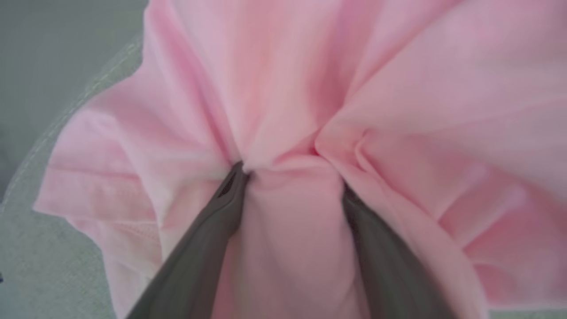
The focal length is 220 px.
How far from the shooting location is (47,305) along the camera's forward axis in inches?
4.81

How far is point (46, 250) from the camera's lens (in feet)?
0.389
